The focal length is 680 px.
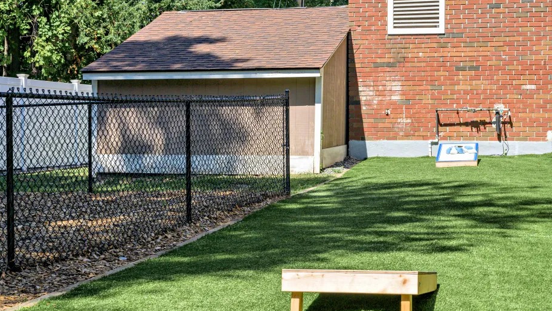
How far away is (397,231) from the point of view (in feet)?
25.6

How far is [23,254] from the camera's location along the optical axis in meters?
6.64

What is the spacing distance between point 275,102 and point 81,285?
9.16 m

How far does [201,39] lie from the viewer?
17.7m

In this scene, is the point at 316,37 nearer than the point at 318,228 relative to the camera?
No

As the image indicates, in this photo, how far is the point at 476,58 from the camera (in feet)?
55.6

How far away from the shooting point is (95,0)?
2846 cm

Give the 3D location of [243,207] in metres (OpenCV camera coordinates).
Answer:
(-0.49, 0.77, 10.12)

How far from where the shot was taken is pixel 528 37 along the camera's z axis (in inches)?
660

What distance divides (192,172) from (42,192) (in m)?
3.92

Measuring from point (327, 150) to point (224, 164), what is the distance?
2.37m

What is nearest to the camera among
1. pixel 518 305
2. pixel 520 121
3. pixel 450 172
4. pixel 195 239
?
pixel 518 305

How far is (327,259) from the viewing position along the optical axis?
6419mm

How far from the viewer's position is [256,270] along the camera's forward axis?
605 centimetres

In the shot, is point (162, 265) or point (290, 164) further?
point (290, 164)

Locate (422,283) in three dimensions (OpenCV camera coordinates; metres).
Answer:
(0.96, 0.84, 4.46)

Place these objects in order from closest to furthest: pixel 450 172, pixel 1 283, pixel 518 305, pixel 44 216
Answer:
1. pixel 518 305
2. pixel 1 283
3. pixel 44 216
4. pixel 450 172

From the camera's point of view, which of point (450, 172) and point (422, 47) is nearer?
point (450, 172)

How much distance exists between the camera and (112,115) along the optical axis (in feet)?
53.3

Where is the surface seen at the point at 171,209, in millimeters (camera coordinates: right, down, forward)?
(-1531, 785, 10032)

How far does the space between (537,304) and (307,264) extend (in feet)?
6.88

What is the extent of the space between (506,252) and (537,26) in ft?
38.7

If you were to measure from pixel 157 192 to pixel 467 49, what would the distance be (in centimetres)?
901
